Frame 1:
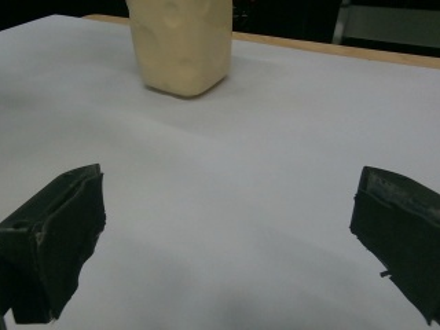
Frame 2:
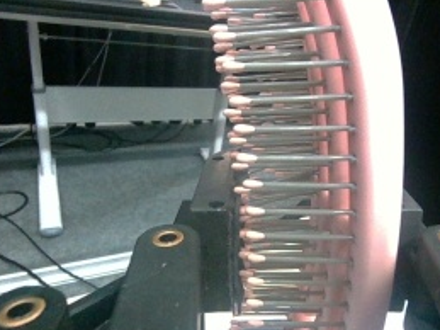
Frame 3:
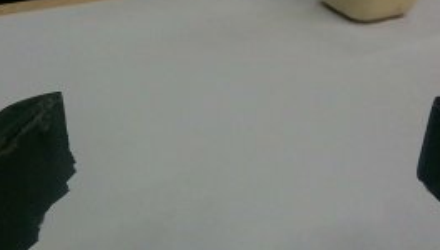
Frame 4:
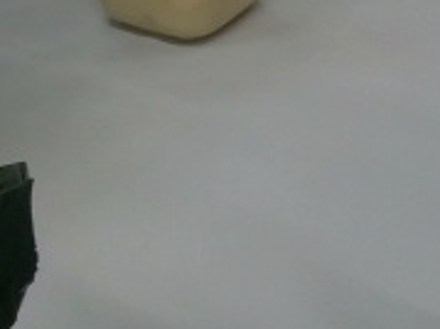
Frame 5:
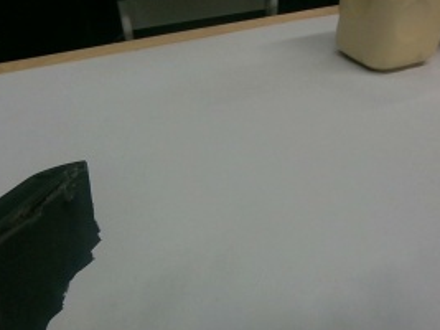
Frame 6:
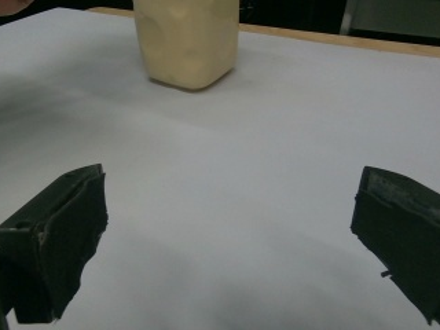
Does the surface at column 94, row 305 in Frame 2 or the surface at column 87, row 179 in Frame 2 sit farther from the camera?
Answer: The surface at column 87, row 179 in Frame 2.
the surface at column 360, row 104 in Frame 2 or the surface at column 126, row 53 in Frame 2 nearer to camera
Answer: The surface at column 360, row 104 in Frame 2.
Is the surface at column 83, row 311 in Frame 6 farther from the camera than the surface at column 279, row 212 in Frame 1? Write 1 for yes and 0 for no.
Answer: 0
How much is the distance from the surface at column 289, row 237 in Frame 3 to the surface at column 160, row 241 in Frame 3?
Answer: 2.5 in.
